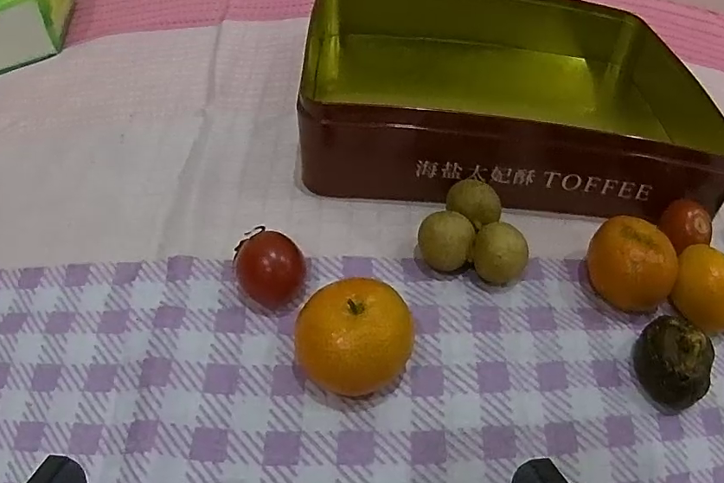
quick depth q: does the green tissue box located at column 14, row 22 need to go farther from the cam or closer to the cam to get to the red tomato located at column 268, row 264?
Closer
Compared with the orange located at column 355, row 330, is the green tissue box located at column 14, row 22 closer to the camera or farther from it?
Farther
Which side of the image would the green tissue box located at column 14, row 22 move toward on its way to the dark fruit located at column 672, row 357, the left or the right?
Right
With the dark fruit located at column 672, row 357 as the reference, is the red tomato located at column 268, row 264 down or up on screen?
Up
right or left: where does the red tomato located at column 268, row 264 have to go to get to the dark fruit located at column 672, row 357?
Right
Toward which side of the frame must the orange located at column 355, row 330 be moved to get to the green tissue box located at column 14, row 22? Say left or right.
Left
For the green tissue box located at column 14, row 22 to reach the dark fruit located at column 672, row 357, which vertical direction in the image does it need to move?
Down
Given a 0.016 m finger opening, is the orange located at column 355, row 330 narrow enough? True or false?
False
